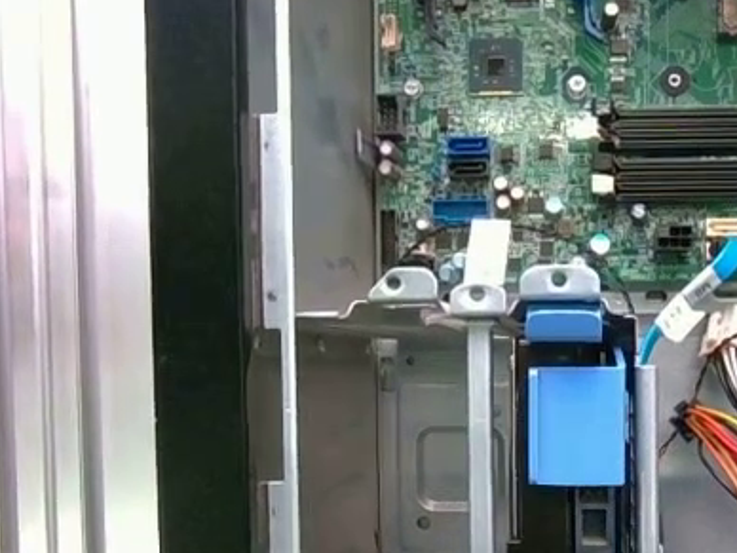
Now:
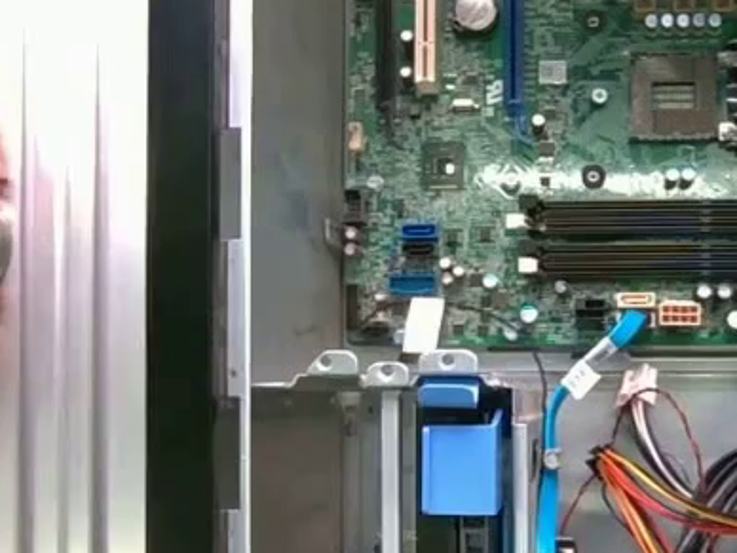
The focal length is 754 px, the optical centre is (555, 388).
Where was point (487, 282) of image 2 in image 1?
[550, 206]
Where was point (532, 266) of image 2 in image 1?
[608, 186]
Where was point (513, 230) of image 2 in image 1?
[581, 145]
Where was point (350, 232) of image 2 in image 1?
[385, 147]
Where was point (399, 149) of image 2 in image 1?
[442, 47]
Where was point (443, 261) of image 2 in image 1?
[498, 181]
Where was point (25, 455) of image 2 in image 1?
[3, 417]
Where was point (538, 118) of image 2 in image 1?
[611, 7]
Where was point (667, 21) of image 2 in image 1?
out of view
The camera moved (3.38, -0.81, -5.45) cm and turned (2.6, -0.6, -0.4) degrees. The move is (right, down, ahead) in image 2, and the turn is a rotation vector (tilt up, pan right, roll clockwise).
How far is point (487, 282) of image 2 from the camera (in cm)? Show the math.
In image 1: (550, 206)
Lens distortion: small
Without the rotation = (550, 206) rotated by (-2.6, 0.6, 0.4) degrees = (559, 242)
Disparity in x = 559 - 487 = 72 px
Pixels from centre = 559 - 555 = 4 px
Depth = (focal length * move right - pixels from centre * move ahead) / disparity = (754 * 3.38 - 4 * (-5.45)) / 72 = (2548.52 - (-21.8)) / 72 = 2570.32 / 72 = 35.7 cm
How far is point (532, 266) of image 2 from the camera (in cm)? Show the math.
In image 1: (608, 186)
Lens distortion: small
Without the rotation = (608, 186) rotated by (-2.6, 0.6, 0.4) degrees = (617, 223)
Disparity in x = 617 - 532 = 85 px
Pixels from centre = 617 - 555 = 62 px
Depth = (focal length * move right - pixels from centre * move ahead) / disparity = (754 * 3.38 - 62 * (-5.45)) / 85 = (2548.52 - (-337.9)) / 85 = 2886.42 / 85 = 34.0 cm
